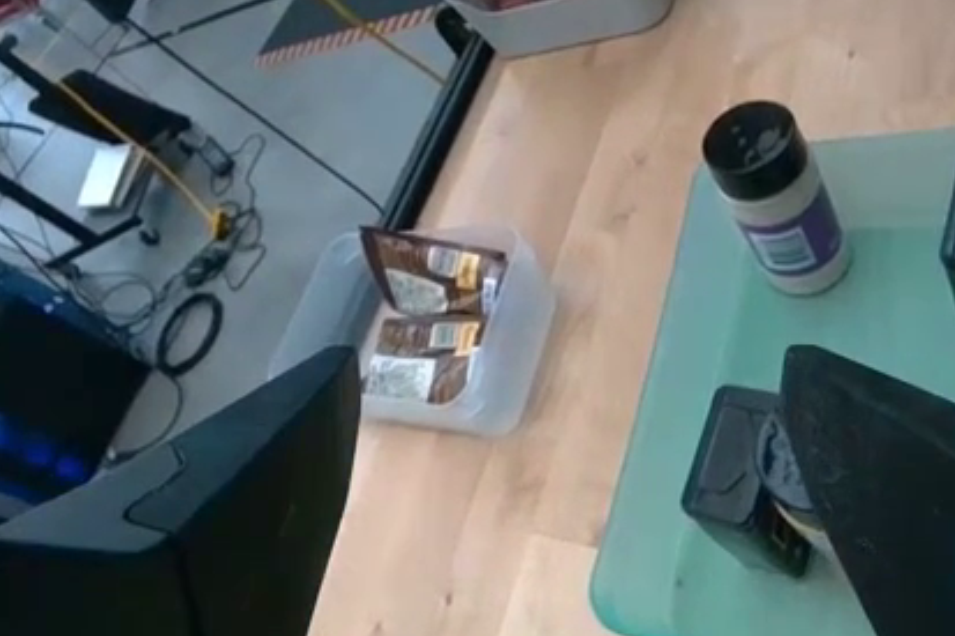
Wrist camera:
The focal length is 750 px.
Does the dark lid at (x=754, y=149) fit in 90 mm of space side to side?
yes
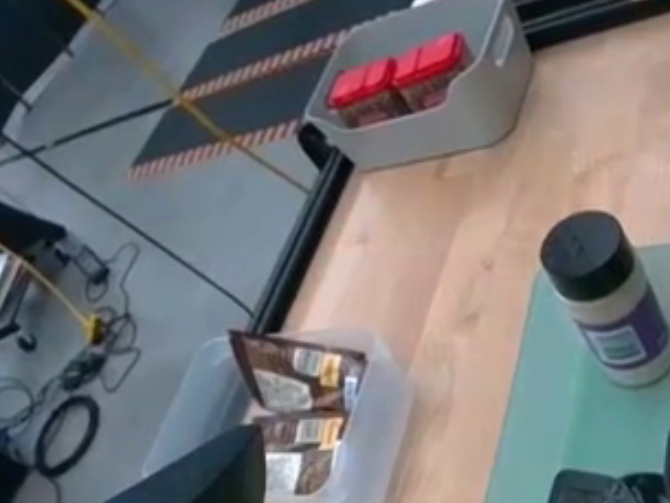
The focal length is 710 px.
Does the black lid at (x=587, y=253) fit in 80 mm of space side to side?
yes
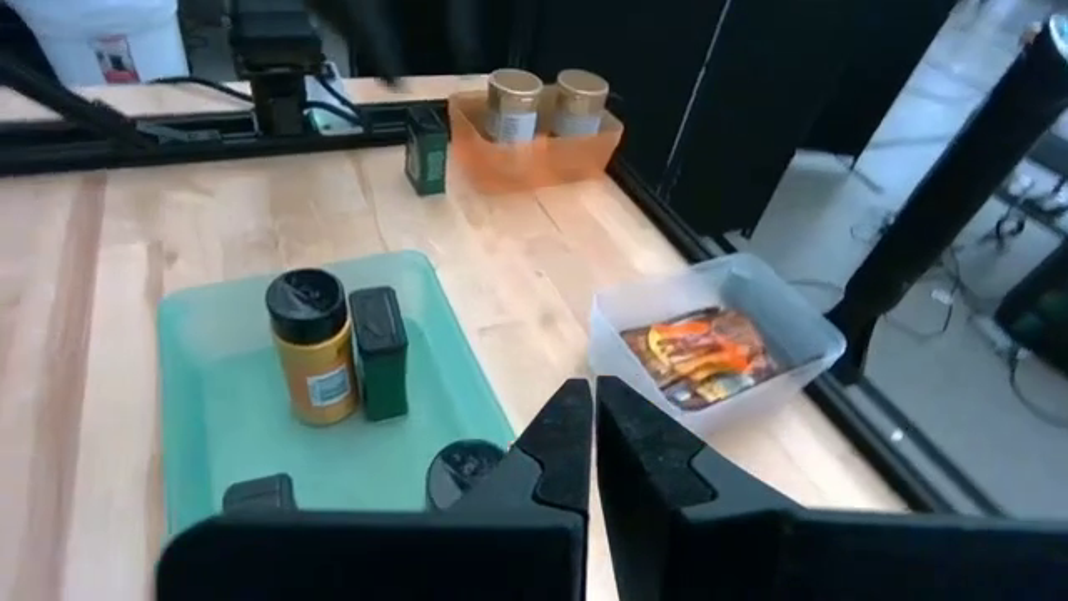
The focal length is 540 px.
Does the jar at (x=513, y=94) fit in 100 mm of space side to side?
yes
